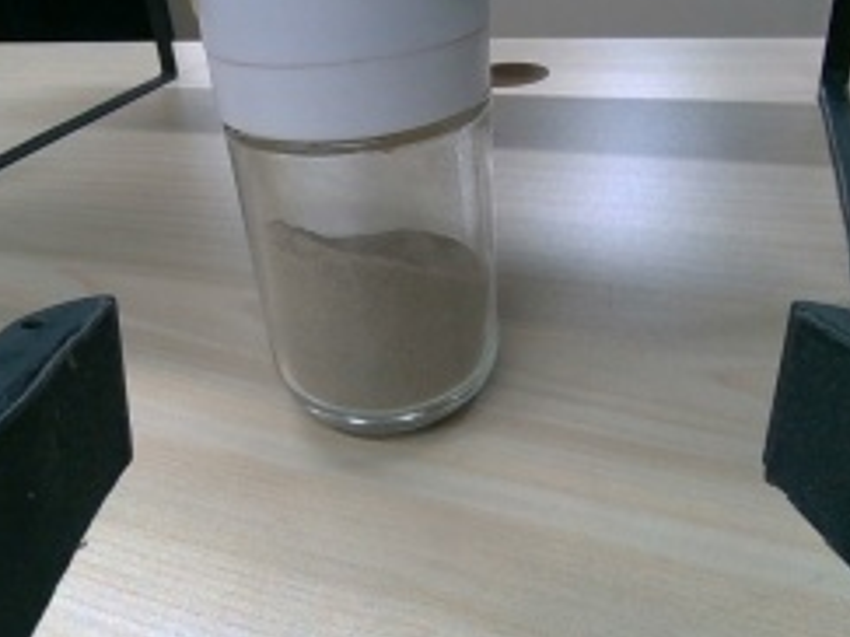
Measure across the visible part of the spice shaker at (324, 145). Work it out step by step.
Actual span ≈ 6.8 cm
Opposite edges: (231, 149), (487, 139)
Apparent span = √((487 - 231)² + (149 - 139)²) = 256 px
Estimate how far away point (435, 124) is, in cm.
18.7
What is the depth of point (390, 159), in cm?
18.9
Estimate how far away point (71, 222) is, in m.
0.400
